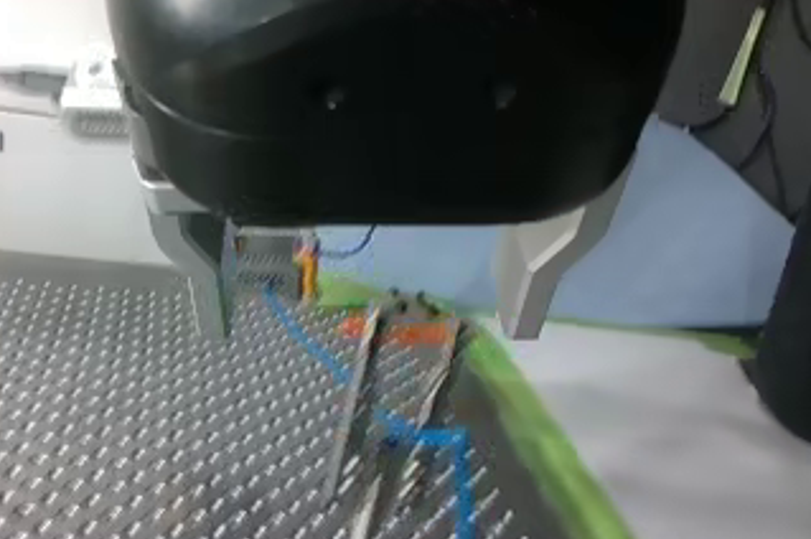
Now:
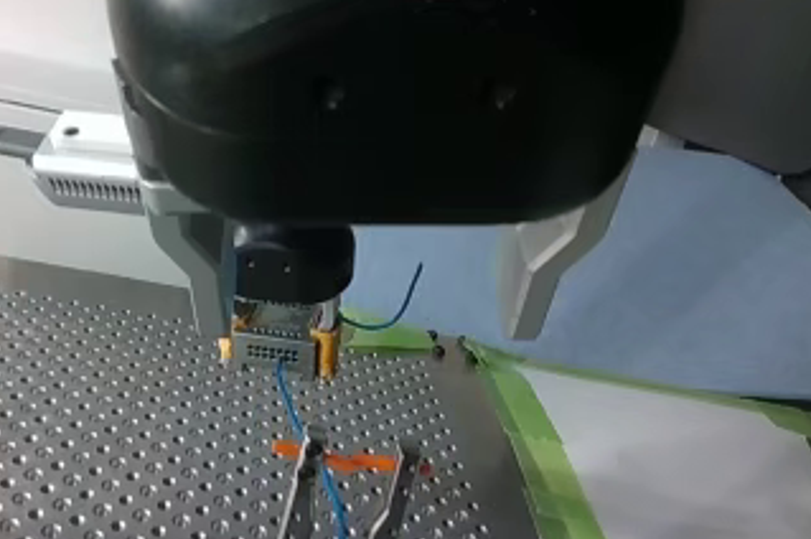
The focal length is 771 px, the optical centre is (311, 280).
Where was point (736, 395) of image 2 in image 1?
[672, 327]
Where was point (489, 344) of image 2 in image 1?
[445, 297]
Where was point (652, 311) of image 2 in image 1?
[588, 258]
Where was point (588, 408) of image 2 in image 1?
[544, 345]
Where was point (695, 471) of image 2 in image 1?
[646, 392]
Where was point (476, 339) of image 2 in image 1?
[434, 293]
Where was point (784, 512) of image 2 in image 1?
[727, 420]
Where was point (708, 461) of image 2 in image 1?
[655, 383]
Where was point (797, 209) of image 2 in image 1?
[707, 158]
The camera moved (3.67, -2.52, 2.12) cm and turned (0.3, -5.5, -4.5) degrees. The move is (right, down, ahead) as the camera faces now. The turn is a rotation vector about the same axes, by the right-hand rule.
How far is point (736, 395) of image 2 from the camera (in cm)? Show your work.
Match in image 1: (672, 327)
Lens distortion: small
Without the rotation = (672, 327) rotated by (-0.3, 5.5, 4.5) degrees = (762, 366)
Shift in y = 366 - 395 = -29 px
Pixels from centre = 366 - 280 = 86 px
Depth = (focal length * move down - pixels from centre * move ahead) / shift = (771 * (-2.52) - 86 * 2.12) / (-29) = (-1942.92 - 182.32) / (-29) = -2125.24 / (-29) = 73.3 cm
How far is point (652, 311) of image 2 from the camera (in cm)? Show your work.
Match in image 1: (588, 258)
Lens distortion: small
Without the rotation = (588, 258) rotated by (-0.3, 5.5, 4.5) degrees = (675, 287)
Shift in y = 287 - 311 = -24 px
Pixels from centre = 287 - 280 = 7 px
Depth = (focal length * move down - pixels from centre * move ahead) / shift = (771 * (-2.52) - 7 * 2.12) / (-24) = (-1942.92 - 14.84) / (-24) = -1957.76 / (-24) = 81.6 cm
